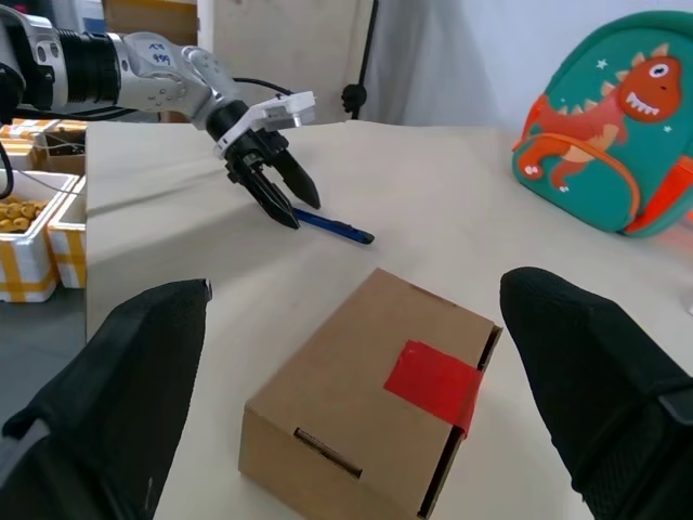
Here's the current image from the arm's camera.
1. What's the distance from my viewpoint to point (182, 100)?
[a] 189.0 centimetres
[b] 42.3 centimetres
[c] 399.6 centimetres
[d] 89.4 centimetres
[b] 42.3 centimetres
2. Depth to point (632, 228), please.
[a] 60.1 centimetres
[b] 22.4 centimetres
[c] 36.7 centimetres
[a] 60.1 centimetres
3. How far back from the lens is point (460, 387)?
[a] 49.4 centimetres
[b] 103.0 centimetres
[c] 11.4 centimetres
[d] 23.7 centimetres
[d] 23.7 centimetres
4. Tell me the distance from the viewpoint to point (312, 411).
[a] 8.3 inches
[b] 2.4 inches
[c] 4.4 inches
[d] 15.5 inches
[a] 8.3 inches
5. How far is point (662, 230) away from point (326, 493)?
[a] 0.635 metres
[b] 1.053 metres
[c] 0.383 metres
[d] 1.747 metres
[a] 0.635 metres
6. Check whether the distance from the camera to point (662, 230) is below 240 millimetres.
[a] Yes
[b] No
[b] No
